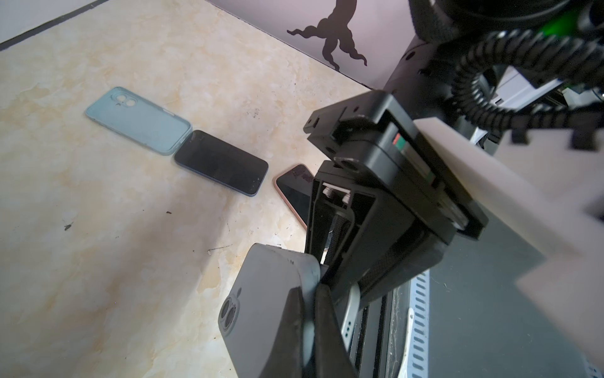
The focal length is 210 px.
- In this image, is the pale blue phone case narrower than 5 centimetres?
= No.
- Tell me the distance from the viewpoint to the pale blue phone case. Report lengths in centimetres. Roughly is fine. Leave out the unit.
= 37
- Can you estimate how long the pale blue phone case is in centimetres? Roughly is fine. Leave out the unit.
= 16
